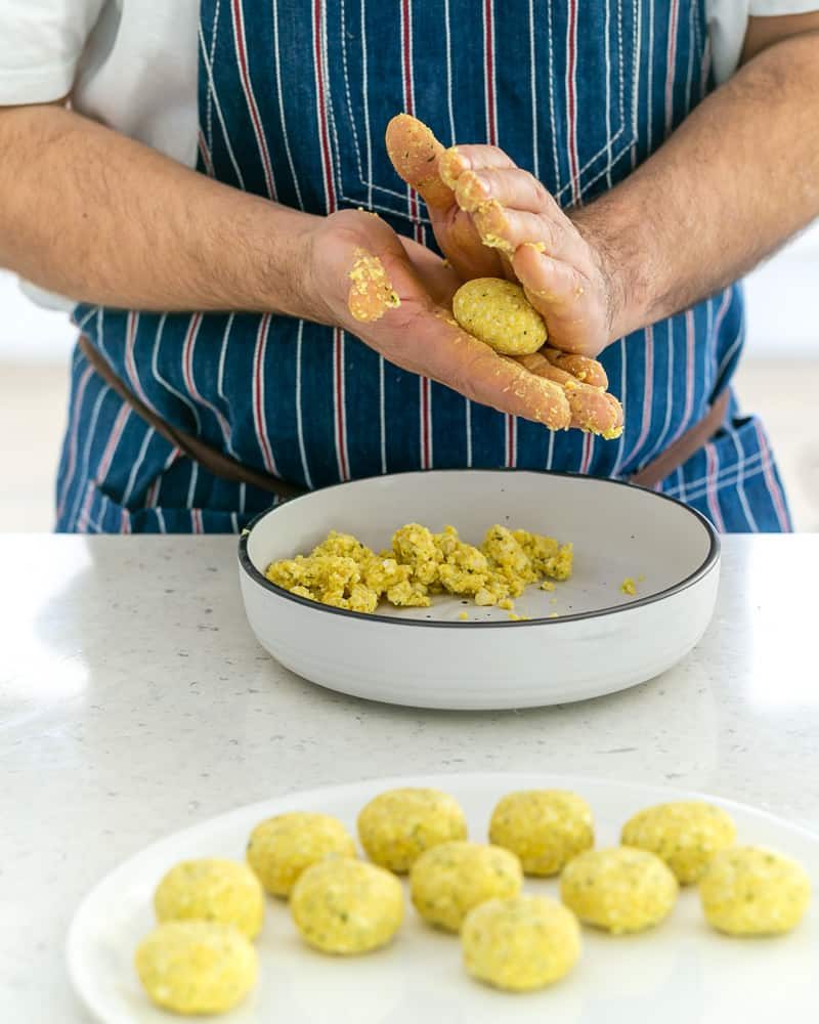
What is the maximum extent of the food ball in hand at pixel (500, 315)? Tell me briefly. About 0.051 m, I think.
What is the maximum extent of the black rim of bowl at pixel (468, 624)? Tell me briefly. About 0.230 m, I think.
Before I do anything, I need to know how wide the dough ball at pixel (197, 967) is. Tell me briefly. About 0.045 m.
